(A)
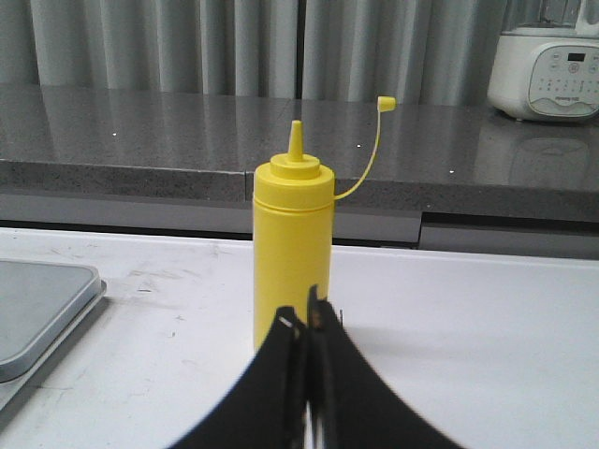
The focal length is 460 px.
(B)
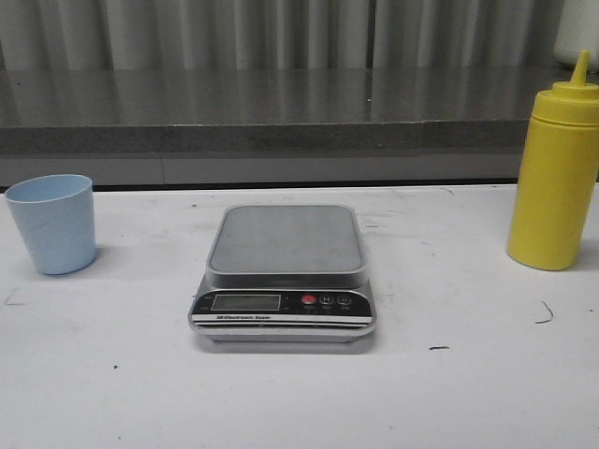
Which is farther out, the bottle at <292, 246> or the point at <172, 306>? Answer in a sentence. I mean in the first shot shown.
The point at <172, 306> sits farther back.
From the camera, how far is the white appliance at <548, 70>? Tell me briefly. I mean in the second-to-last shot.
Roughly 874 mm.
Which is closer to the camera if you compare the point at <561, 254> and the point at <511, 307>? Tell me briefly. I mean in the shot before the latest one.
Closer: the point at <511, 307>
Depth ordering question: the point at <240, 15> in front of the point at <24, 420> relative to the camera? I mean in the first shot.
no
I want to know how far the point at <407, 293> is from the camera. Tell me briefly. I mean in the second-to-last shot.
503 mm from the camera.
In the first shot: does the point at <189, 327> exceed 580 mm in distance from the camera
no
